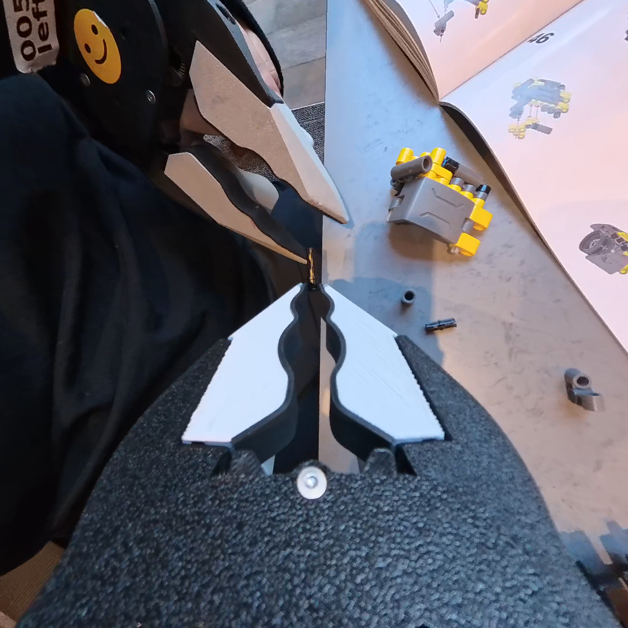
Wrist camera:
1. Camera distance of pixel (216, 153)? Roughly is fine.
Somewhere near 16 cm.
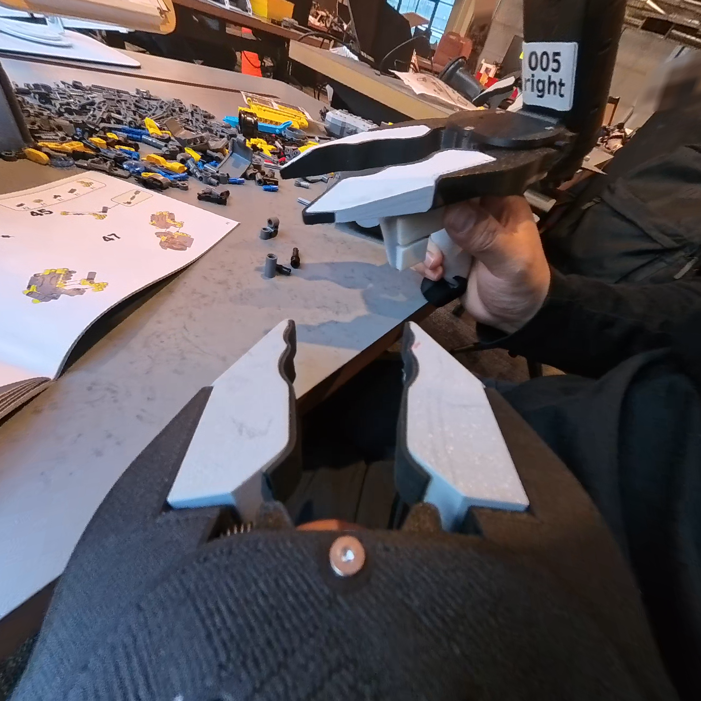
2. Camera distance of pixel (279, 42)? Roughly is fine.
Somewhere near 173 cm.
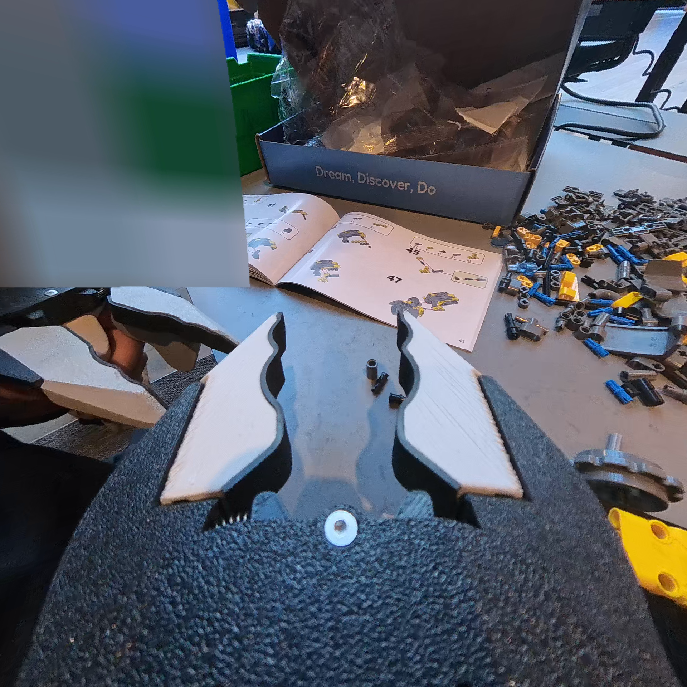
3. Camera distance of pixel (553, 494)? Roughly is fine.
Somewhere near 6 cm.
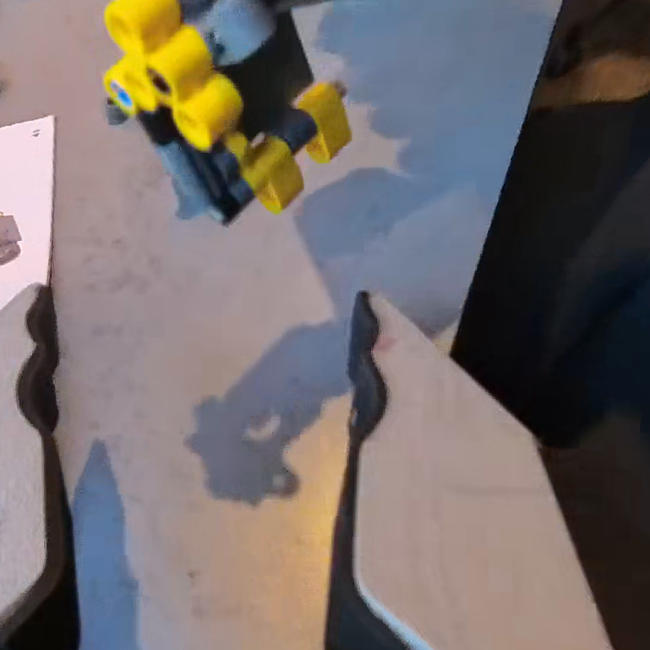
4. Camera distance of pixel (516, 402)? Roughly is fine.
Somewhere near 37 cm.
